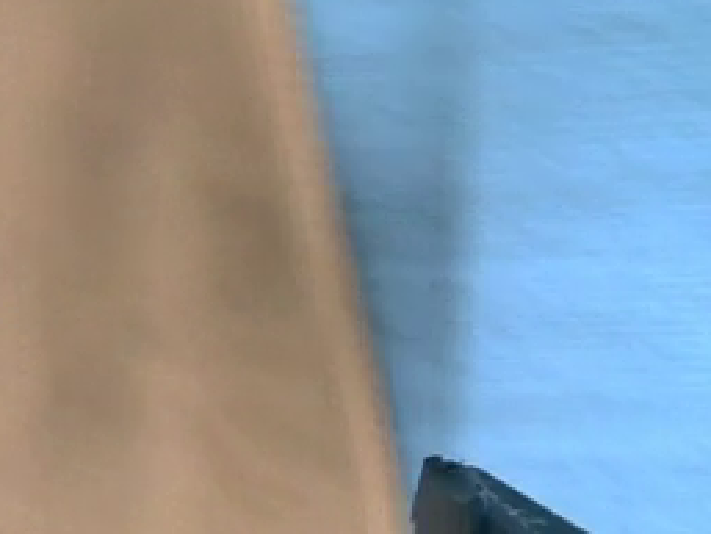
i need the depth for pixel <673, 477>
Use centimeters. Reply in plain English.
The depth is 21.3 cm.
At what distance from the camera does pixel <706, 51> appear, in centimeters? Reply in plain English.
20.2 cm, roughly.
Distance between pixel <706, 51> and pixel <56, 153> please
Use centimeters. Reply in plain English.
About 11.9 cm, straight-line.
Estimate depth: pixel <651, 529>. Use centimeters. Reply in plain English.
I'd estimate 21.5 cm.
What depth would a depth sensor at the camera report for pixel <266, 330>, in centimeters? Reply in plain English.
21.4 cm, roughly.
